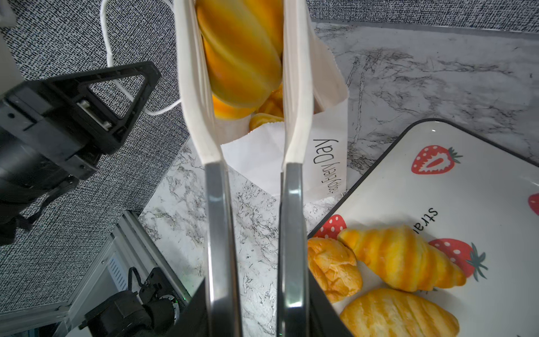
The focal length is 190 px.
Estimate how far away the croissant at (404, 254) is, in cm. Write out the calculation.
Physical span ≈ 7.6 cm
Edge pixels: (384, 281), (419, 235)
Span in pixels = √((419 - 384)² + (281 - 235)²) = 58 px
Distance = focal length · physical span / span in pixels = 190 · 7.6 / 58 = 24.9 cm
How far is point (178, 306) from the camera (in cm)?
40.3
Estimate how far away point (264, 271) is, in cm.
36.3
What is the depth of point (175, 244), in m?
0.465
